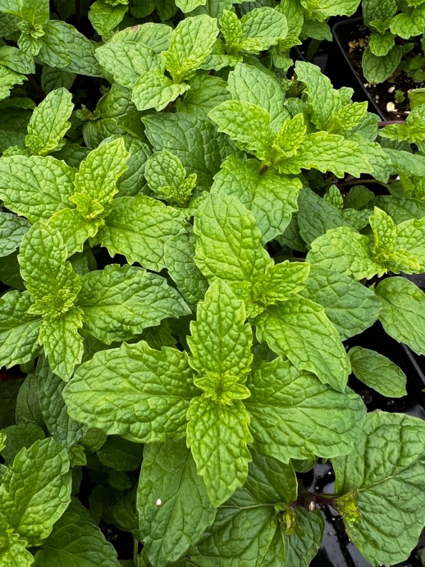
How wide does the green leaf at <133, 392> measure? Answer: Around 0.036 m
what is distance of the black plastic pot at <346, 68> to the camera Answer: Around 0.448 m
